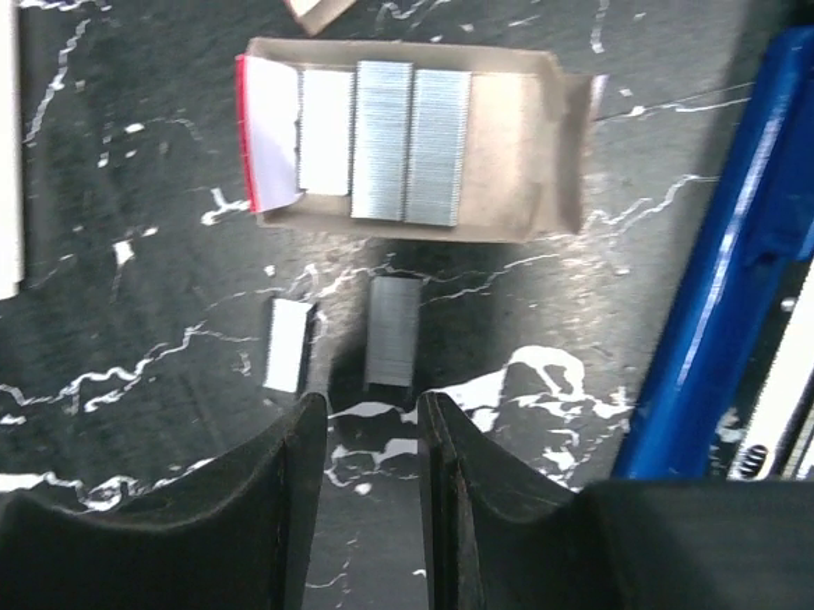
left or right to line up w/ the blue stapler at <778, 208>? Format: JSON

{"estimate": "right"}

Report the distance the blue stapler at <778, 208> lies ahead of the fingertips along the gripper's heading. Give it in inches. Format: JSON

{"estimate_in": 0.5}

